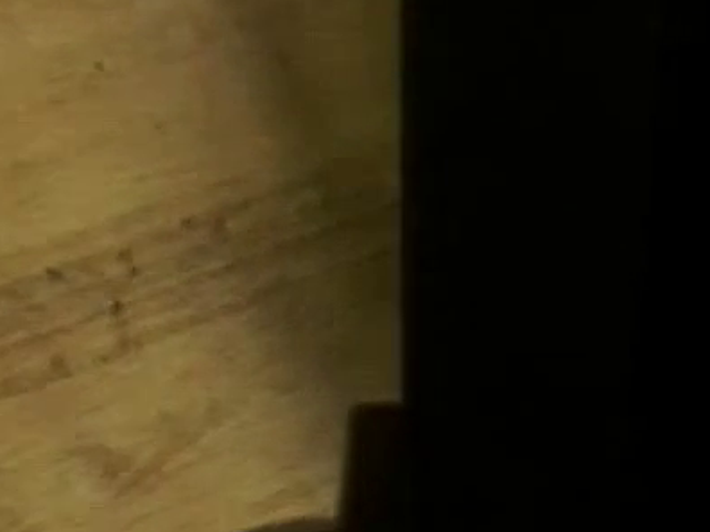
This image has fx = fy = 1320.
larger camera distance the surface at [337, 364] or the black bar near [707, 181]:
The surface at [337, 364].
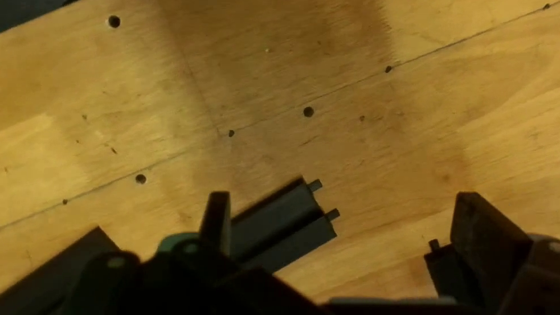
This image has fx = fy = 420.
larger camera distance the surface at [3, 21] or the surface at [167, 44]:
The surface at [3, 21].
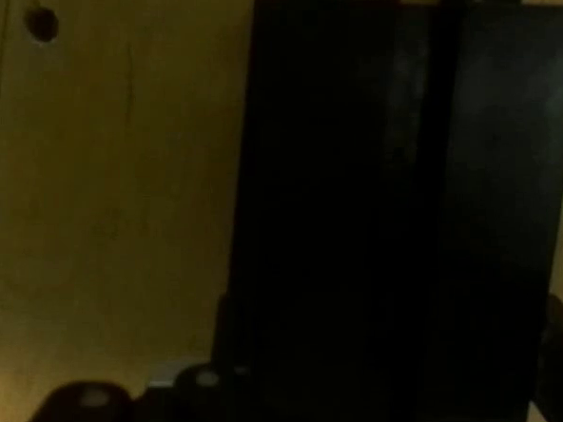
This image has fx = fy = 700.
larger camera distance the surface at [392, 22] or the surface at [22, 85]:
The surface at [22, 85].
